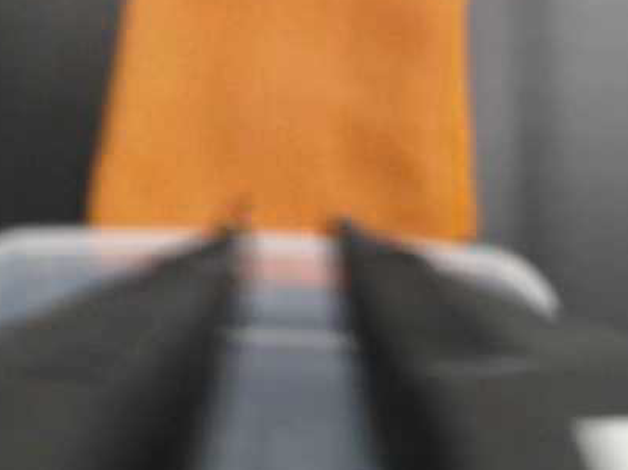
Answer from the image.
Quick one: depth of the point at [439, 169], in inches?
approximately 17.0 in

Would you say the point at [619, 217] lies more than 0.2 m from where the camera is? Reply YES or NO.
YES

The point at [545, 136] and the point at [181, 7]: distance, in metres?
approximately 0.175 m

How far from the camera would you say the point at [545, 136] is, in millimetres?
approximately 437 mm

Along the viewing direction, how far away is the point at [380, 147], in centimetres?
approximately 43.4 cm

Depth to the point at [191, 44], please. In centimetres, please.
approximately 44.7 cm

